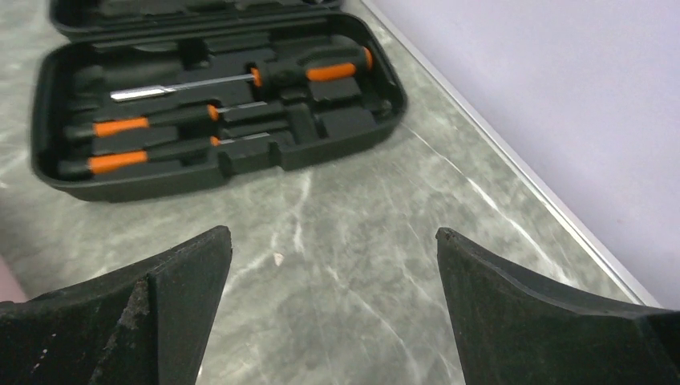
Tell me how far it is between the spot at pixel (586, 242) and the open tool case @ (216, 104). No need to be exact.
29 cm or so.
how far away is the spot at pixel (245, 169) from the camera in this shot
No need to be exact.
Roughly 24 cm from the viewpoint.
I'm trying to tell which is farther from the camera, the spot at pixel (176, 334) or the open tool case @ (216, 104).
The farther one is the open tool case @ (216, 104).
